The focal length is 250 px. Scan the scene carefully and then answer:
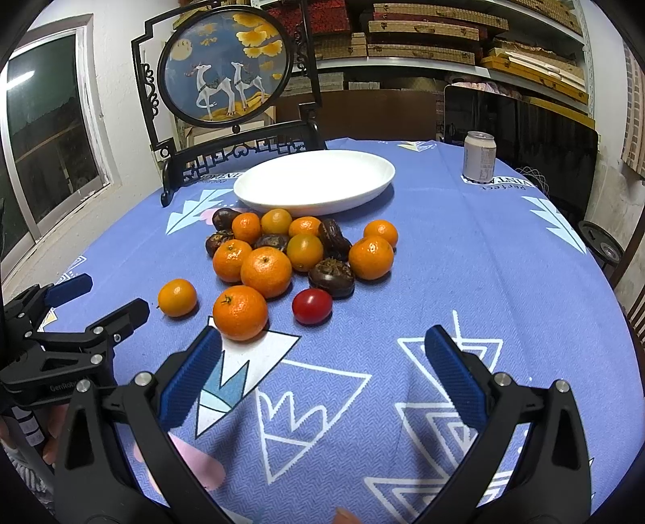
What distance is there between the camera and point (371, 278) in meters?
0.214

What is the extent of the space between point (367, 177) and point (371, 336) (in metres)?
0.296

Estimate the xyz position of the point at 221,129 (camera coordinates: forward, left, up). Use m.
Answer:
(1.250, 0.606, 0.752)

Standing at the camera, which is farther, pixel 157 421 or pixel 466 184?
pixel 466 184

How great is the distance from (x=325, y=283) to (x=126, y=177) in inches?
57.24

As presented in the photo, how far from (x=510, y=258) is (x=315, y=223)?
22.4 centimetres

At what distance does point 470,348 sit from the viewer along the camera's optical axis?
0.153 m

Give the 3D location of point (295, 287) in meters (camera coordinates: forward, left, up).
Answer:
(0.227, 0.025, -0.030)

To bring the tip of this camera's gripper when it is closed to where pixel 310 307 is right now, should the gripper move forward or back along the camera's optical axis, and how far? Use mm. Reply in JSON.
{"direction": "forward", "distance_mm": 54}

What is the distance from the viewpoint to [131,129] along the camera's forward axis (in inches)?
37.39

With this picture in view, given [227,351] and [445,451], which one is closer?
[445,451]

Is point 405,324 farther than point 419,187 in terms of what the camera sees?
No

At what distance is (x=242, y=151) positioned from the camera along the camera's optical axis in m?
0.516

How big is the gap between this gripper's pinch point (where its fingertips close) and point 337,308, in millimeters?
77

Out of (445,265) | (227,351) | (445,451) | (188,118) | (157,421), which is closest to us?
(157,421)

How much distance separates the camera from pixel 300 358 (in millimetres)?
170

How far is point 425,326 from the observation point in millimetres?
177

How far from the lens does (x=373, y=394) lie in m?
0.141

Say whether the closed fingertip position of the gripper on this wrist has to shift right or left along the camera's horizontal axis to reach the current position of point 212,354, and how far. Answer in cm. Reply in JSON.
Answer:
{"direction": "left", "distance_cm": 4.9}

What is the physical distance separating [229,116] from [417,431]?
0.601m

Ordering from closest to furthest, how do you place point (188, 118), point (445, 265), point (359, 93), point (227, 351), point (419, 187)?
point (227, 351)
point (445, 265)
point (419, 187)
point (188, 118)
point (359, 93)

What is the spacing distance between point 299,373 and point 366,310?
7.5 centimetres

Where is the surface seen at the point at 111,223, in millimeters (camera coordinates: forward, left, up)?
(971, 1149, 177)

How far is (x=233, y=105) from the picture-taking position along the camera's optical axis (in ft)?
1.468

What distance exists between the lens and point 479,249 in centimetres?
23.8

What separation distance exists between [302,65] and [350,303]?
20.80 inches

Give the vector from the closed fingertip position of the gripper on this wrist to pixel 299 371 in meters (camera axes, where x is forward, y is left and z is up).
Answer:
(0.033, 0.018, -0.046)
